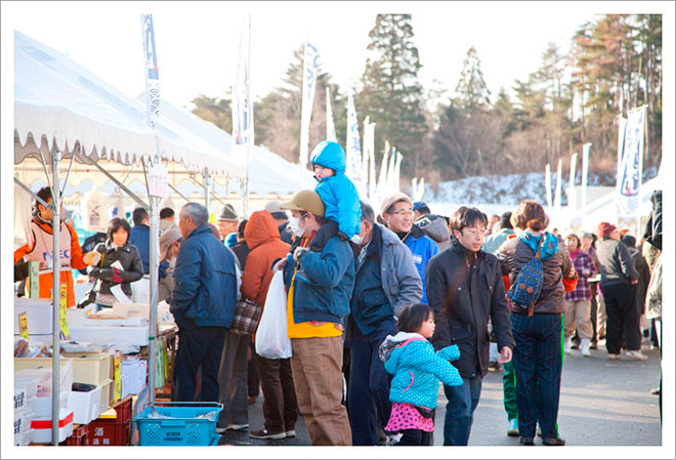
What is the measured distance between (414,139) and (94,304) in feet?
232

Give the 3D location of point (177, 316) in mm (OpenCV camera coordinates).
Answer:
(-1261, 677, 6195)

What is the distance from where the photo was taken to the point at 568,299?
11.7 meters

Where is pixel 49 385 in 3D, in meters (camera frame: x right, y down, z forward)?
(-1.76, 0.95, 4.82)

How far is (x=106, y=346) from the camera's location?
5785 millimetres

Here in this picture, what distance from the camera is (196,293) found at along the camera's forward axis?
616cm

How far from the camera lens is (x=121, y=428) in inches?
218

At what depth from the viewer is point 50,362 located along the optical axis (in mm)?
5129

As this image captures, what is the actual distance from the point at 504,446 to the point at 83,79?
14.5 ft

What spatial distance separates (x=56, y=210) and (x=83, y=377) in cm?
123

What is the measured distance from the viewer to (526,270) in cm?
595

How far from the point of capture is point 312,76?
11.6 m

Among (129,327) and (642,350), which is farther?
(642,350)

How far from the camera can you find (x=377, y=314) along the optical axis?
5.29 m

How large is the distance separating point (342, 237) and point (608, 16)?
75.1m

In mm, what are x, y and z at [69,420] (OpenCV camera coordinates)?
(-1664, 1179, 4875)

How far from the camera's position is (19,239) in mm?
5441

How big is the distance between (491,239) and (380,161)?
2653 inches

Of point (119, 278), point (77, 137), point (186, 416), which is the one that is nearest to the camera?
point (77, 137)

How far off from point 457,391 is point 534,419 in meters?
1.47

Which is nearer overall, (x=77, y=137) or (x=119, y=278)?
(x=77, y=137)

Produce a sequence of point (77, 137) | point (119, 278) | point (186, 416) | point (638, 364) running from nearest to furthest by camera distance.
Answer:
point (77, 137) < point (186, 416) < point (119, 278) < point (638, 364)

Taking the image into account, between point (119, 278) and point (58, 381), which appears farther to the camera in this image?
point (119, 278)
